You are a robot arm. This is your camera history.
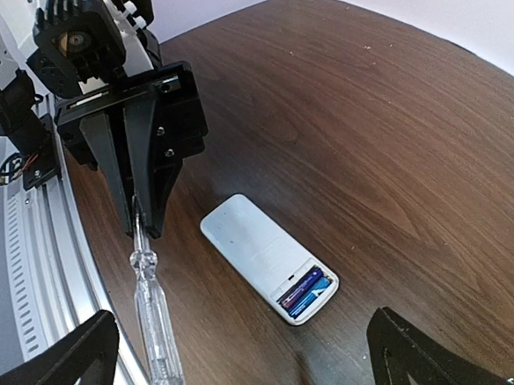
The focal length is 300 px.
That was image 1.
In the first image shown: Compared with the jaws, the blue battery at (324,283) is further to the right in the image.
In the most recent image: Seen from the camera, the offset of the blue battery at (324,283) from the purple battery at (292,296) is 0.026 m to the right, 0.009 m up and 0.002 m forward.
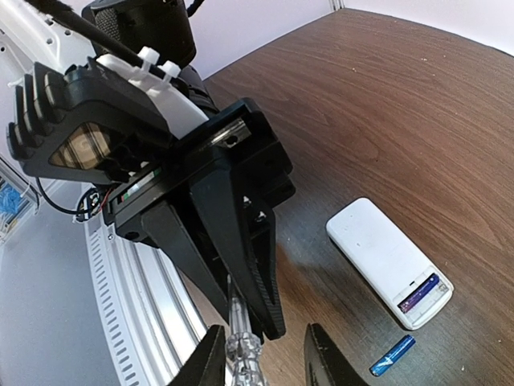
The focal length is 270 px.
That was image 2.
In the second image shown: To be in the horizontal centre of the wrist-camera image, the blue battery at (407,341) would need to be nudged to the left.
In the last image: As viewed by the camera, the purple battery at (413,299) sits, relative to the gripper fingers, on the right.
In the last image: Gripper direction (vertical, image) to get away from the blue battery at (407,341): up.
